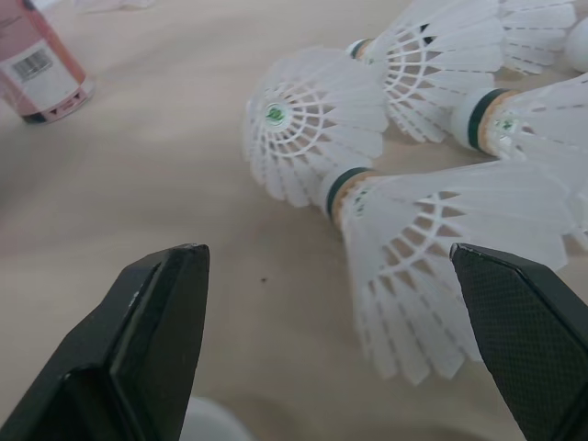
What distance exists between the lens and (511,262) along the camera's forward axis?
0.248 ft

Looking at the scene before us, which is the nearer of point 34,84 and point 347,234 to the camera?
point 347,234

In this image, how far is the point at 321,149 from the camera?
6.28 inches

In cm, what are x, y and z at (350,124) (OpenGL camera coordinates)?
(2.4, 4.3, -16.1)

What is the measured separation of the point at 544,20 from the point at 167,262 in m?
0.20

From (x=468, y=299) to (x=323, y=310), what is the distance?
1.72 inches

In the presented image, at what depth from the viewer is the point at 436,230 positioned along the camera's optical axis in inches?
4.47

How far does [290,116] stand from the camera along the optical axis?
163 mm

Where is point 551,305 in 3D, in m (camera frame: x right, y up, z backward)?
(0.046, -0.015, -0.064)

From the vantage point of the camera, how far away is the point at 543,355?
6.5 centimetres

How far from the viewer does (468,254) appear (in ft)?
0.30

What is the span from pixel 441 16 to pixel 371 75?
0.05 metres

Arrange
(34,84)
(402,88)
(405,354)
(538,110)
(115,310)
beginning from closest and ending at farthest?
(115,310)
(405,354)
(538,110)
(402,88)
(34,84)

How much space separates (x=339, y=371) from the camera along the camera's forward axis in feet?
0.33

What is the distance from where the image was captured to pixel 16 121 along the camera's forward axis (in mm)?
328

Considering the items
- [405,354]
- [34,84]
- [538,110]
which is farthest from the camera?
[34,84]

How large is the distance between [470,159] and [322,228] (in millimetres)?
70

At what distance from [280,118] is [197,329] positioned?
4.21 inches

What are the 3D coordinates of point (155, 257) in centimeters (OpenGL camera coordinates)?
(-3.1, -0.8, -8.0)

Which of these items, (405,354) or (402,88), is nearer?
(405,354)

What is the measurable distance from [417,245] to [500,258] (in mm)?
34

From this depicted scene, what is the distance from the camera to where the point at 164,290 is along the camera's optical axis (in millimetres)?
69
